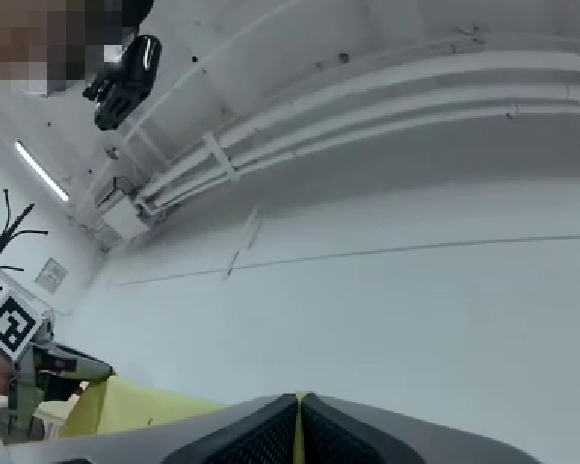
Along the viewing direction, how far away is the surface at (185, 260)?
About 1852 millimetres
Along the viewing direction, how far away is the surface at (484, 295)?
About 604 millimetres
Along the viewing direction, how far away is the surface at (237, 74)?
About 1947 millimetres
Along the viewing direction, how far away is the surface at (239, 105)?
About 2115 millimetres
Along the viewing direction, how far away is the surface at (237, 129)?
About 1384 millimetres
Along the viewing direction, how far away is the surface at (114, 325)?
About 1761 millimetres
